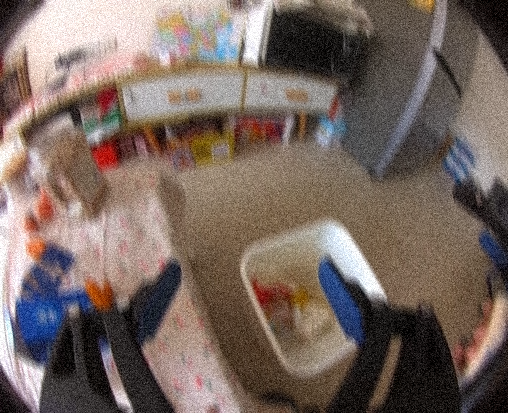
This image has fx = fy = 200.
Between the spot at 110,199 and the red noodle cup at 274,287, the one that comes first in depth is the spot at 110,199.
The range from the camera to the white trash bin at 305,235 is 14 inches.
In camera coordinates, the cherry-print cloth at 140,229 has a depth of 10 inches.
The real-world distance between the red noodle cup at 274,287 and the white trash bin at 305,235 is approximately 7 inches.
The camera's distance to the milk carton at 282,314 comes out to 16 inches.
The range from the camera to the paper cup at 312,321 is 16 inches.
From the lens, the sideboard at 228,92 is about 26 inches away.
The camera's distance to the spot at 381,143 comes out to 32 inches.
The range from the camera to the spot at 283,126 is 36 inches.
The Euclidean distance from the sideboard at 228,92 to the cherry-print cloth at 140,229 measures 26 inches.
